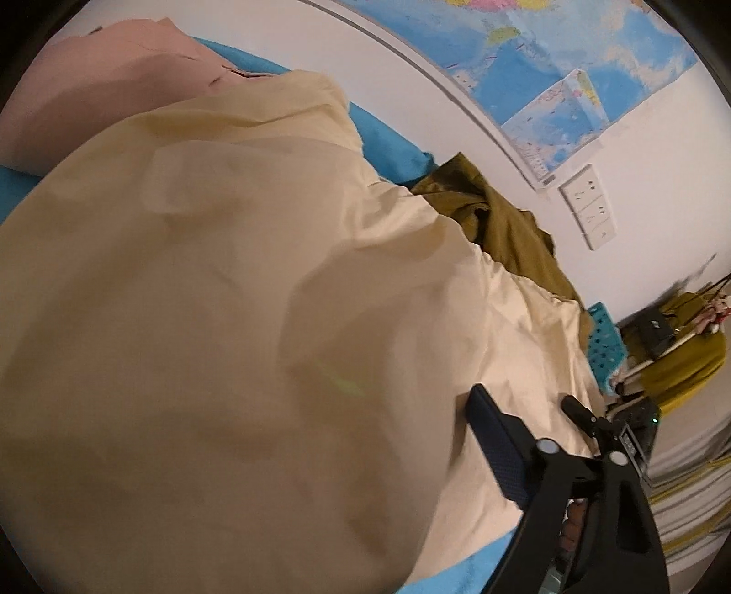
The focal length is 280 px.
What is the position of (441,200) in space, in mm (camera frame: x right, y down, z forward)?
(85, -125, 288)

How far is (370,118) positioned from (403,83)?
0.203 ft

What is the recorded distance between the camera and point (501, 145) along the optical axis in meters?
0.312

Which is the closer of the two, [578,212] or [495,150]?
[495,150]

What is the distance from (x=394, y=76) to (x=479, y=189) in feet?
0.567

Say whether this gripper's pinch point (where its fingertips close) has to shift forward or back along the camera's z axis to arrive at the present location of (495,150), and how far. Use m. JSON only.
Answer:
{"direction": "forward", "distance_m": 0.191}

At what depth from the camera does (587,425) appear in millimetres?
182

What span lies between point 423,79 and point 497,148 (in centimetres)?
14.6

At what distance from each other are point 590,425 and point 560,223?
0.399 m

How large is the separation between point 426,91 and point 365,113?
0.266 ft

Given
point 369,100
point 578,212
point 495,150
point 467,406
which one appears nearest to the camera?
point 467,406

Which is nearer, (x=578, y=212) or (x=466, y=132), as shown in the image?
(x=466, y=132)

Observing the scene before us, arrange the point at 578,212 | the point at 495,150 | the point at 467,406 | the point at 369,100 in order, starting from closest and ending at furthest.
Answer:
the point at 467,406 → the point at 369,100 → the point at 495,150 → the point at 578,212

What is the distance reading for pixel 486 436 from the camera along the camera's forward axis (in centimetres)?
8.9

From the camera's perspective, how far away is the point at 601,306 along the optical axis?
655 millimetres

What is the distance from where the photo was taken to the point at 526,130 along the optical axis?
284 millimetres

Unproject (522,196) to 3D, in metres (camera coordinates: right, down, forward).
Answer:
(0.260, -0.192, 0.386)

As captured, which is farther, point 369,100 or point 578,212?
point 578,212

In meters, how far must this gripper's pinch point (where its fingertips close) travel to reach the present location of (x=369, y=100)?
0.326

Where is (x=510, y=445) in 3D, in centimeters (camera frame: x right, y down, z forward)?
(4.6, 4.2, 7.4)

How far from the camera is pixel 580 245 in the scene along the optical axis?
1.516 ft

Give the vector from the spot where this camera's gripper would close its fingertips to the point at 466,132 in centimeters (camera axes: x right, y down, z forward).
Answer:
(13.5, -27.6, 17.3)

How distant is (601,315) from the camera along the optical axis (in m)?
0.651

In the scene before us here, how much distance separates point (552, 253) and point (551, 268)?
0.131 metres

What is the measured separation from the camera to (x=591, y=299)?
64.4 cm

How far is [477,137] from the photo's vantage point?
12.16 inches
